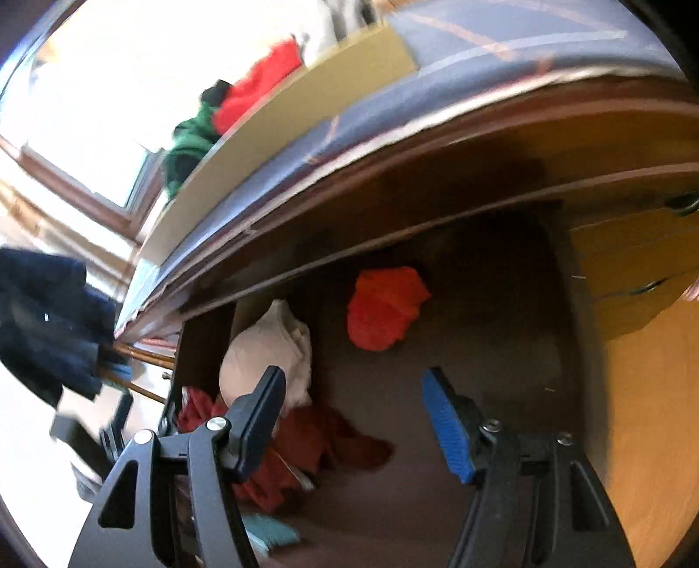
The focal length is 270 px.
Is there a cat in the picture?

No, there isn't.

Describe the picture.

A two-fingered gripper faces a dark recess holding crumpled red, orange and pale cloths, beneath a surface covered in blue fabric with more cloth in a box on top, near a bright window.

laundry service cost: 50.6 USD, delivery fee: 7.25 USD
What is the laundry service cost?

The laundry service cost is 50.6 USD.

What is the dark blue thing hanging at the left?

A dark piece of cloth, perhaps clothing.

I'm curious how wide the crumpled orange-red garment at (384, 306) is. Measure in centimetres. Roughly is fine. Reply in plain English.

I'd estimate 6 centimetres.

